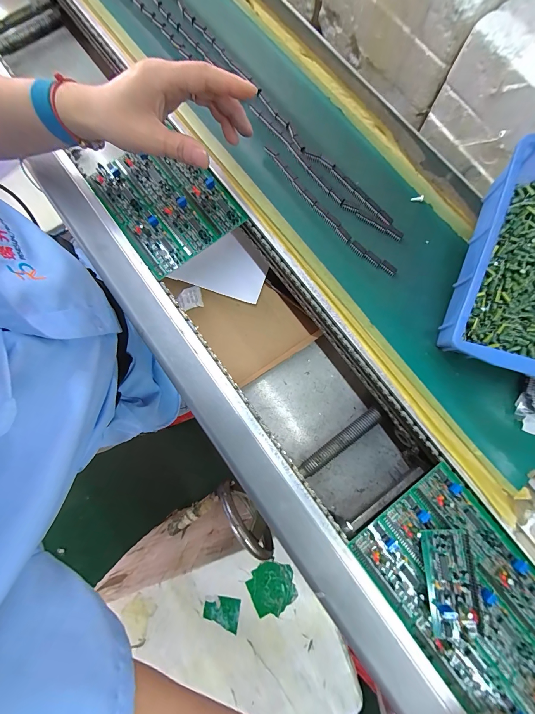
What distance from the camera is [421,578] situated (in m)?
0.261

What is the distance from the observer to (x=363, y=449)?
0.385m

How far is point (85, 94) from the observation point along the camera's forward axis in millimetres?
244

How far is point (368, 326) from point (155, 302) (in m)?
0.229

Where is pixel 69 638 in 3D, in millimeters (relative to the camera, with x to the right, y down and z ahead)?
(-135, 193, 192)

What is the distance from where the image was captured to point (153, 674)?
243 millimetres

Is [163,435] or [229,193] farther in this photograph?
[163,435]

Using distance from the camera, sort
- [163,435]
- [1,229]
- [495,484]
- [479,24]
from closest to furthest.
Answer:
1. [1,229]
2. [495,484]
3. [479,24]
4. [163,435]

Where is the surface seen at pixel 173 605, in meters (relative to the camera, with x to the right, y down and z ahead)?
(-0.160, 0.420, 0.476)

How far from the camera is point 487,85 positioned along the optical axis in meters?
0.331

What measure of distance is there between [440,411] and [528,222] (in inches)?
7.91

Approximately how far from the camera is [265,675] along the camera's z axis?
0.453m

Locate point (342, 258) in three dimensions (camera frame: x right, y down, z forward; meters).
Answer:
(0.086, -0.112, 0.322)

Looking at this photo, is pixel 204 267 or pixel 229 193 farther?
pixel 204 267

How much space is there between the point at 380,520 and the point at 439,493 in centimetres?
6.4

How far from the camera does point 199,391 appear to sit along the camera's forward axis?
28.7cm

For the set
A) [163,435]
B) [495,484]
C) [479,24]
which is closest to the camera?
[495,484]

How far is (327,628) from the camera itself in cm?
46.9

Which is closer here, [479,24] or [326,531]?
[326,531]

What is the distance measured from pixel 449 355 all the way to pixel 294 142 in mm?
305

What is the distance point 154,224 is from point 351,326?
0.256m

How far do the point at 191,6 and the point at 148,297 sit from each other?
0.429 meters

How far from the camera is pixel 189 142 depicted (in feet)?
0.817
